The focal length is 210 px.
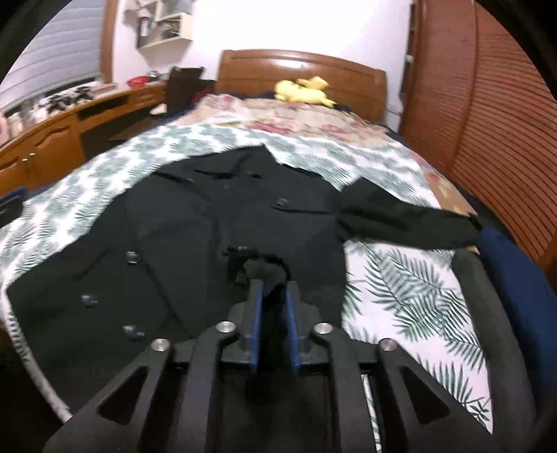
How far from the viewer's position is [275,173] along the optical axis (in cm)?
49.7

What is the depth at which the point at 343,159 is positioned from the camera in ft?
2.155

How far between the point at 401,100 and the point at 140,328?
2.254 m

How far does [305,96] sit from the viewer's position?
53.87 inches

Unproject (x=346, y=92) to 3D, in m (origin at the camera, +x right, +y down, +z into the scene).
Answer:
(0.615, -1.158, 1.439)

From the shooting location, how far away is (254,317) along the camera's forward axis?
84 mm

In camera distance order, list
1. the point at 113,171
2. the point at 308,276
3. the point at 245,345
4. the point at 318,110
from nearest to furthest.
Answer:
the point at 245,345 → the point at 308,276 → the point at 113,171 → the point at 318,110

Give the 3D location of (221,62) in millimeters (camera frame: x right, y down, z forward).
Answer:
(-467, -1527, 1447)

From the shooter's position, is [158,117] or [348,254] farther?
[158,117]

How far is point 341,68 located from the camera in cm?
135.3

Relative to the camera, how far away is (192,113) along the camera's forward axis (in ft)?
3.779

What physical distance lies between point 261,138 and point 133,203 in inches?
21.66

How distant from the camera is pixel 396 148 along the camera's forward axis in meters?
0.735

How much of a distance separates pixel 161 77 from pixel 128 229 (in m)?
2.246

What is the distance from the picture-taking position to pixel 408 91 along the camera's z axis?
42.63 inches

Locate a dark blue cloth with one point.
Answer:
(515,278)

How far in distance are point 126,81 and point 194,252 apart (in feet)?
6.799

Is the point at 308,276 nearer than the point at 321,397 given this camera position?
No
